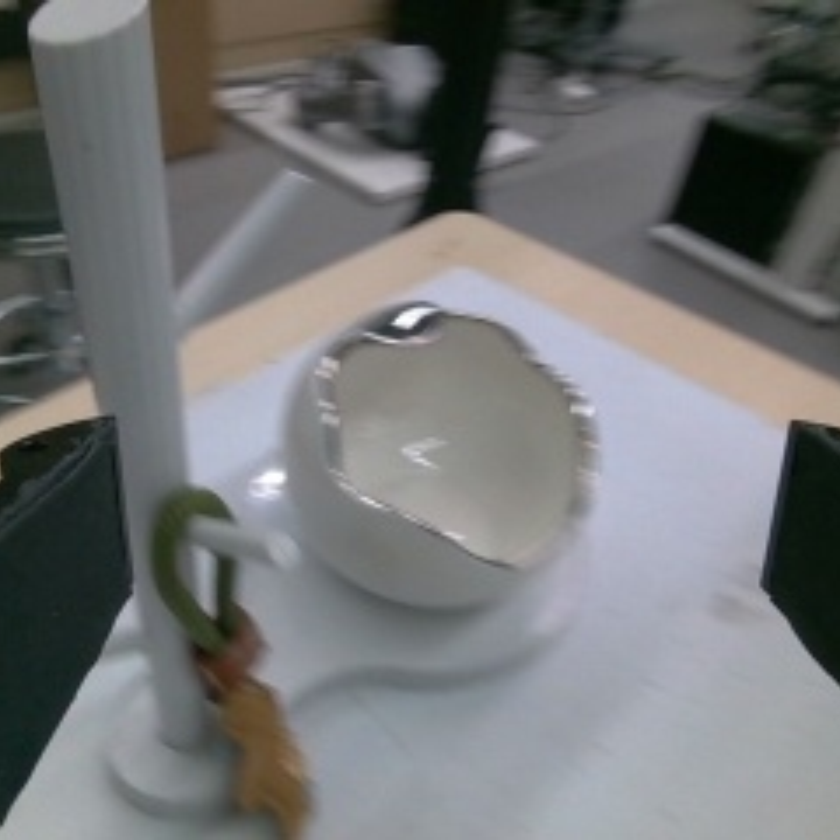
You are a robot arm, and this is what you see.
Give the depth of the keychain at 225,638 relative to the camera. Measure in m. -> ~0.235 m.
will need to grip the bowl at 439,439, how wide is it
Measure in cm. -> ~12.0 cm.
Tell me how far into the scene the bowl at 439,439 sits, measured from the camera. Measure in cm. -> ~36.9 cm.
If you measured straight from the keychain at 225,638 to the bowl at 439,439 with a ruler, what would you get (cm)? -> ~16.6 cm.
